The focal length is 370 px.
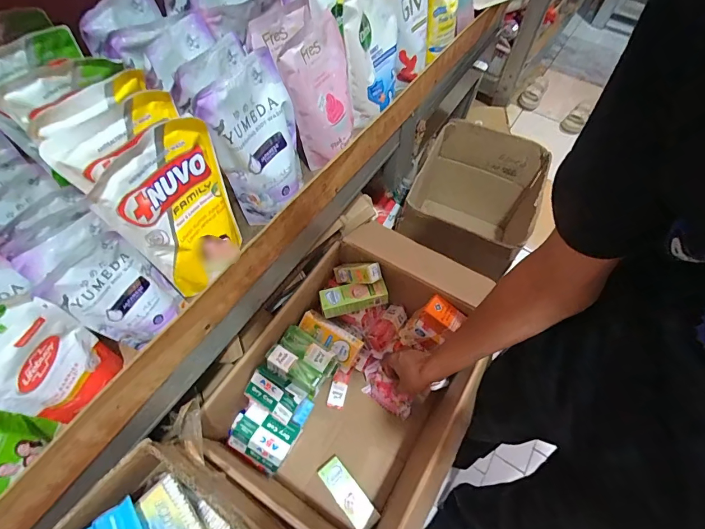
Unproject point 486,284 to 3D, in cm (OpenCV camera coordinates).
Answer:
(26.9, 4.0, 74.9)

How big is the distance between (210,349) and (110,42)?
0.399 meters

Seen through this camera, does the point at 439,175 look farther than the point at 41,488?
Yes

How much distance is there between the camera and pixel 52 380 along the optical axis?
13.47 inches

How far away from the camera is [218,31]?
49.3 centimetres

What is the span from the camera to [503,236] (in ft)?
3.947

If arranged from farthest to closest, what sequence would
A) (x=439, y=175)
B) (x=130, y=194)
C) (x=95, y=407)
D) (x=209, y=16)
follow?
(x=439, y=175) → (x=209, y=16) → (x=95, y=407) → (x=130, y=194)

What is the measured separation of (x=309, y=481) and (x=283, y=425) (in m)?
0.137

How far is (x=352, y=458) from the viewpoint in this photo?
0.683m

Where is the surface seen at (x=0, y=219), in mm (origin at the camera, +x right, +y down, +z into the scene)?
(-367, -47, 391)

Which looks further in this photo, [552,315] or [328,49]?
[328,49]

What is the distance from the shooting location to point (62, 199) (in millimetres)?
383

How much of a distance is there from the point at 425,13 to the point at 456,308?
0.513 m

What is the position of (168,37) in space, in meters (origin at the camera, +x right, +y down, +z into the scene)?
(-0.227, -0.280, 0.462)

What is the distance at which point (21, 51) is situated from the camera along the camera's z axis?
1.392 feet

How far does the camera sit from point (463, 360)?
51.6 cm

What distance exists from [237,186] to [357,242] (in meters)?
0.312

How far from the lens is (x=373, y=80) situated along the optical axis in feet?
1.933

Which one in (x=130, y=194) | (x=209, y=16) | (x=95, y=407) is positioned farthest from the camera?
(x=209, y=16)

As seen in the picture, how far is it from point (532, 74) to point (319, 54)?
74.36 inches

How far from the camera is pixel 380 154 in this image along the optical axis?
27.01 inches

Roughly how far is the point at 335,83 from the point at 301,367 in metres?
0.434

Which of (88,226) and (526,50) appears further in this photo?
(526,50)
